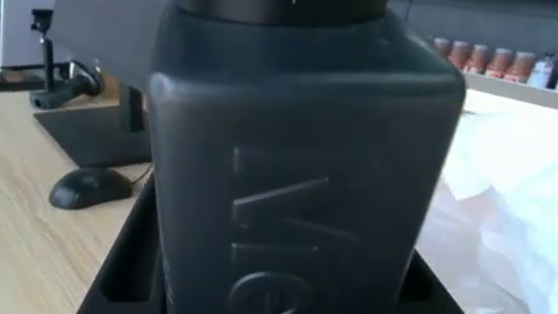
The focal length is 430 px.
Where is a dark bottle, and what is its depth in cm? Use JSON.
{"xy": [300, 87], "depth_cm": 5.0}
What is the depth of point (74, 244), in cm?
42.9
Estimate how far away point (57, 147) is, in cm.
65.3
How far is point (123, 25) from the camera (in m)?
0.576
